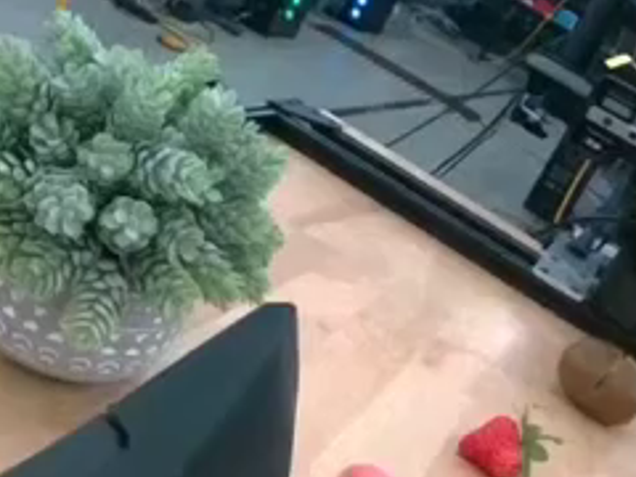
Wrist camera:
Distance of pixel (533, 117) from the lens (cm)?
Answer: 129.8 cm
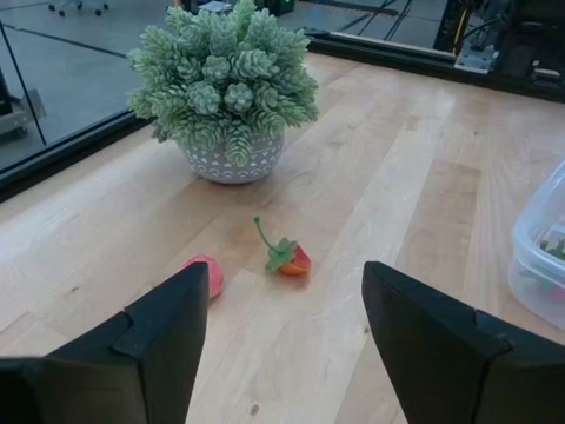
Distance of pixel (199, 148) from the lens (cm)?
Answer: 29.5 cm
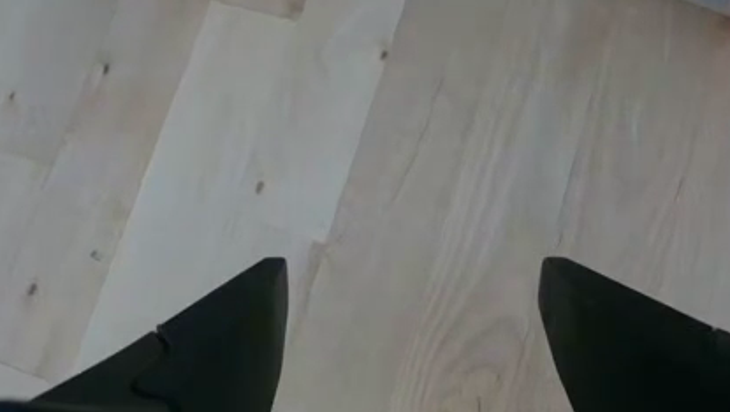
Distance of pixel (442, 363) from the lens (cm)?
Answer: 24.2 cm
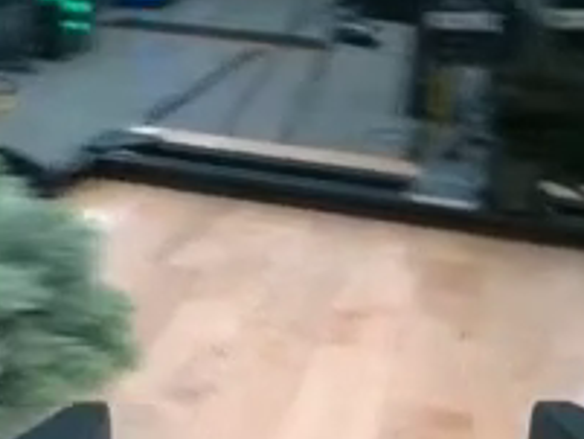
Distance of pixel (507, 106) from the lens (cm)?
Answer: 74.4 cm
